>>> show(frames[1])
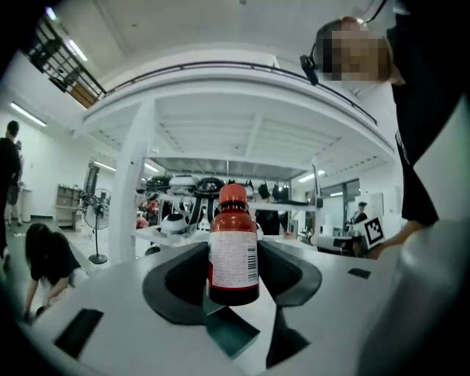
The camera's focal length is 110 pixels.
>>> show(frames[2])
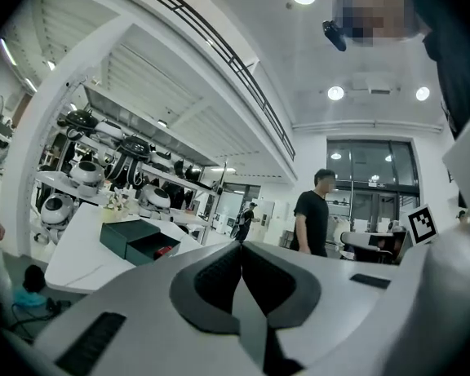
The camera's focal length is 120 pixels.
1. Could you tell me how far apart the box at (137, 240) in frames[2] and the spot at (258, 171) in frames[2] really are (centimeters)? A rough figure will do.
Roughly 441 cm.
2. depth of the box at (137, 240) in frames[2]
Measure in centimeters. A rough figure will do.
The depth is 38 cm.
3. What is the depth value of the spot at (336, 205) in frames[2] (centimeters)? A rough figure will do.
The camera is 326 cm from the spot at (336, 205) in frames[2].
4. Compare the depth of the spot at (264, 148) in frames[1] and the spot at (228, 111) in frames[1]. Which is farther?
The spot at (264, 148) in frames[1] is farther.
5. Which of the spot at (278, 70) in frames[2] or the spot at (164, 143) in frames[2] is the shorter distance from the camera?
The spot at (164, 143) in frames[2] is closer.
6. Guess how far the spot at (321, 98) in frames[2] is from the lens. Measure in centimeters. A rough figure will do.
284 cm.
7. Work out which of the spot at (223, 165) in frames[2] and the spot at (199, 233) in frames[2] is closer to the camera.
The spot at (223, 165) in frames[2] is nearer the lens.
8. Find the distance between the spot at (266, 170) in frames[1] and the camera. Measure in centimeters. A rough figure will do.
Roughly 124 cm from the viewpoint.
